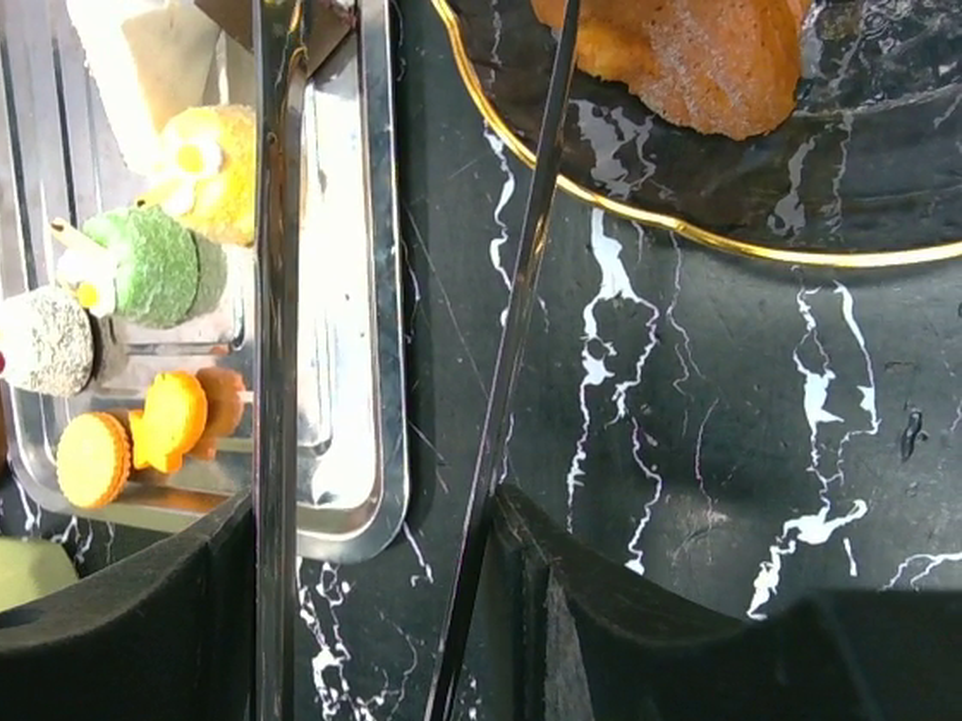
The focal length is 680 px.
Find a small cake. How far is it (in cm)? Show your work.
Pixel: (93, 450)
Edge pixels: (93, 412), (93, 507)
Span in pixels = 507 − 412 = 95 px
Real span ≈ 4.7 cm
Depth = focal length × real span / span in pixels = 680 × 4.7 / 95 = 33.6 cm
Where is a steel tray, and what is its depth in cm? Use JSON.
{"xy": [47, 162], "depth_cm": 34.2}
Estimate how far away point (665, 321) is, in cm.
21.3
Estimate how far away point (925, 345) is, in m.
0.182
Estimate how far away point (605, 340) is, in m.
0.223
